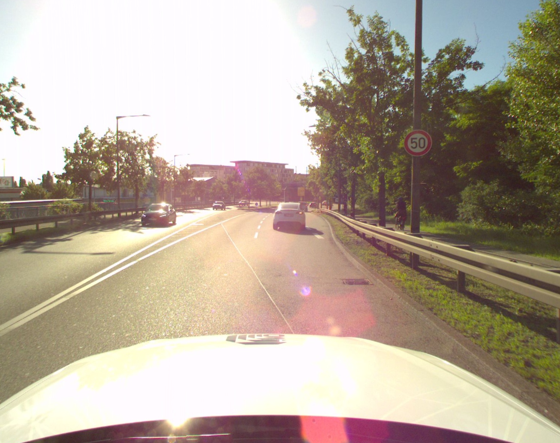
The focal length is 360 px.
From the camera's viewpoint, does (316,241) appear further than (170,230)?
No

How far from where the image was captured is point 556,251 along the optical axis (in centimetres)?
1013

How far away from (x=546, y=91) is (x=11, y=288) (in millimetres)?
15463

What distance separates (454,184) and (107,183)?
31.8 metres

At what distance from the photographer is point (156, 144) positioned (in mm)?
35570

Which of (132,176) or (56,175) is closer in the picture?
(56,175)

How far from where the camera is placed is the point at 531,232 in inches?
536

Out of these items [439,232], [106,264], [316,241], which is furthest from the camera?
[439,232]

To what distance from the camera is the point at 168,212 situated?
955 inches

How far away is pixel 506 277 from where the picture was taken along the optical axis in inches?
161

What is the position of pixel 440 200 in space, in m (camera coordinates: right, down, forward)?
(12.46, -1.69, 29.45)

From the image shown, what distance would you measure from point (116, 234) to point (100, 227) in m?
5.07

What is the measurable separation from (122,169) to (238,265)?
29278mm

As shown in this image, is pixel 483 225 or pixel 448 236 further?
pixel 483 225

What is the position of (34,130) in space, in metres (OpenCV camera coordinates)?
(-9.51, -3.46, 12.79)

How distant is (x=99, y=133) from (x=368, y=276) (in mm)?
22581

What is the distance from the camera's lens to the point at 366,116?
1254cm

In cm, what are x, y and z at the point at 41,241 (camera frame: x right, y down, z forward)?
(-949, 78, 1343)

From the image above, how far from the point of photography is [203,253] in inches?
436

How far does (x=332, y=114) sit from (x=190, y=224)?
15.4 m

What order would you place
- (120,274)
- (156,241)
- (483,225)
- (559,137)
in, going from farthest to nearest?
(483,225)
(156,241)
(559,137)
(120,274)

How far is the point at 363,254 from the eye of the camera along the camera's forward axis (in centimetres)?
999

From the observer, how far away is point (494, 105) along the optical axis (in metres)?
23.4
